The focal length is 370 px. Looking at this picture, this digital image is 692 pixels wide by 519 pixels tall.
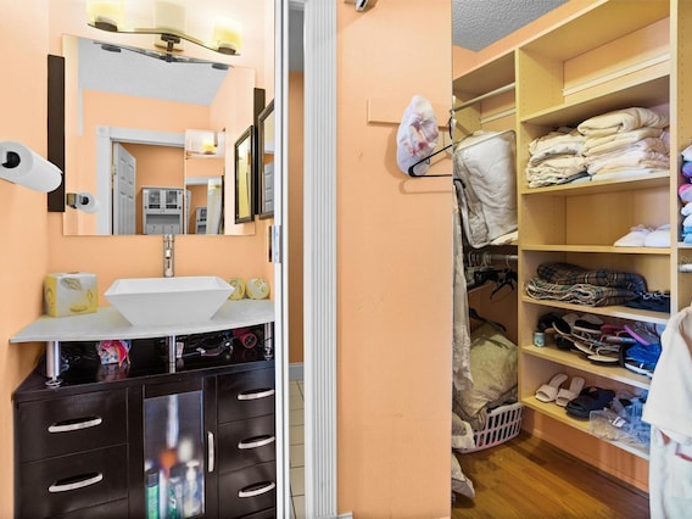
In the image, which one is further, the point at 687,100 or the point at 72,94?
the point at 72,94

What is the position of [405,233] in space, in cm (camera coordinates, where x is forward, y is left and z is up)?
(129, -20, 9)

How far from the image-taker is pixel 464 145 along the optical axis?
6.83 ft

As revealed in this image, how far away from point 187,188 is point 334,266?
4.08ft

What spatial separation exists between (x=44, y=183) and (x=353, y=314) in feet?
3.70

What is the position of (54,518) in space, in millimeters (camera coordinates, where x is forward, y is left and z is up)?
(1271, 1025, -908)

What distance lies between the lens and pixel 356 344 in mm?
1238

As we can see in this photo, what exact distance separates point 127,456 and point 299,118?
138 centimetres

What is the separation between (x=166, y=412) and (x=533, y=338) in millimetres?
1852

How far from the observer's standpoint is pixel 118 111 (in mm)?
1856

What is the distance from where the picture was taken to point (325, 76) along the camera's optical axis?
1159mm

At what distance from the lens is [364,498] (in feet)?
4.14

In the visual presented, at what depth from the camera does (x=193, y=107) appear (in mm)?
2002

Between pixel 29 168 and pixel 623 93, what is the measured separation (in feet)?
7.36

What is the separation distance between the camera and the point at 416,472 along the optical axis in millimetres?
1322

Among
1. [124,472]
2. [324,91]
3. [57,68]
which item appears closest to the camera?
[324,91]

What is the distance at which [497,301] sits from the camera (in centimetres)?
237

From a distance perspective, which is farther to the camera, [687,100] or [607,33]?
[607,33]

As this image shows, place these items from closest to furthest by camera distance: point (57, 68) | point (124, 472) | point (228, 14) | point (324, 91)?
1. point (324, 91)
2. point (124, 472)
3. point (57, 68)
4. point (228, 14)

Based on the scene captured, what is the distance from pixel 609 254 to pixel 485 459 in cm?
123

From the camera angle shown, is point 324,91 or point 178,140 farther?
point 178,140

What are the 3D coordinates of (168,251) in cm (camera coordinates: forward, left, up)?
(199, 96, 4)

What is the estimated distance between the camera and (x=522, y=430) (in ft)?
7.34
